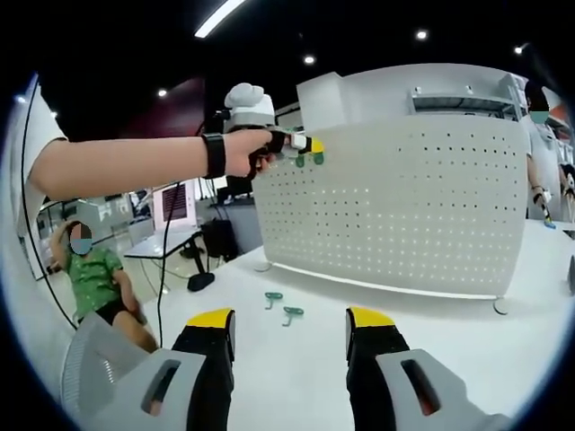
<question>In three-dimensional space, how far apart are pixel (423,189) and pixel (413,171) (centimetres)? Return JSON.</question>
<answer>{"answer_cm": 4.0}</answer>
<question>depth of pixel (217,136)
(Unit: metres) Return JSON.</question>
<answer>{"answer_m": 0.209}</answer>
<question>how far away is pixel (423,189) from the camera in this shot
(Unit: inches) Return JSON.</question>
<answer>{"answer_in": 11.2}</answer>
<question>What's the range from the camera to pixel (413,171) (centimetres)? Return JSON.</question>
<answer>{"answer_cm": 28.8}</answer>
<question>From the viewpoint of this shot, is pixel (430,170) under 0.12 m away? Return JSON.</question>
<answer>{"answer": false}</answer>
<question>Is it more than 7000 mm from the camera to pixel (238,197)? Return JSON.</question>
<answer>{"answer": false}</answer>
